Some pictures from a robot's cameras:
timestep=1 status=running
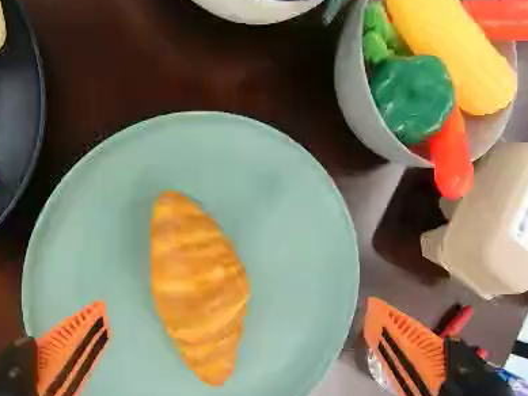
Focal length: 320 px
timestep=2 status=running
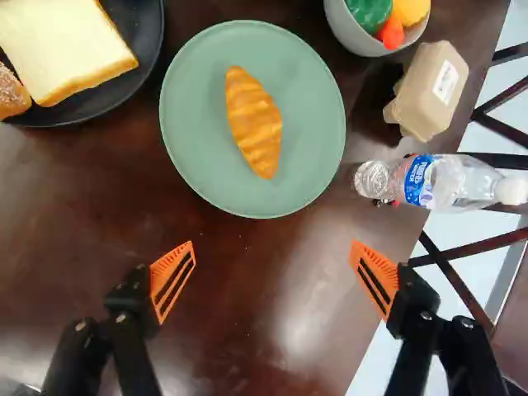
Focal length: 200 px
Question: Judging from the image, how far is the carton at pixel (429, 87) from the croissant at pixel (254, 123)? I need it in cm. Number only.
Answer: 27.0

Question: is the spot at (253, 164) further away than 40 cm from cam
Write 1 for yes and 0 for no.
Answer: 0

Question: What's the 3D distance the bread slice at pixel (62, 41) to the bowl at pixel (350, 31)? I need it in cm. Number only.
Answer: 33.5

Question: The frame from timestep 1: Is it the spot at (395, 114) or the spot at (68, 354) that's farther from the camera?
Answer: spot at (395, 114)

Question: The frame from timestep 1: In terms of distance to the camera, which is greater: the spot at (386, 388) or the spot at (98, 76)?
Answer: spot at (386, 388)

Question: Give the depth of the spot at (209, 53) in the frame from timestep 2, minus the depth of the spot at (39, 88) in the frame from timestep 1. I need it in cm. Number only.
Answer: 4.1

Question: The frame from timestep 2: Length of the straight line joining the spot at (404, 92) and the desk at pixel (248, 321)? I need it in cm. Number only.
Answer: 43.3

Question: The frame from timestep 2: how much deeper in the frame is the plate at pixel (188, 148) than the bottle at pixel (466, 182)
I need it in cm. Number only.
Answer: 5.3

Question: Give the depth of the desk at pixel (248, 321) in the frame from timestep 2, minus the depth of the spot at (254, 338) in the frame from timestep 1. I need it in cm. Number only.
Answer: 4.8

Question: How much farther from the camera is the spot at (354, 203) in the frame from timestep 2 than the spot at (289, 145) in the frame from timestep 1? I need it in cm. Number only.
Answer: 7.7

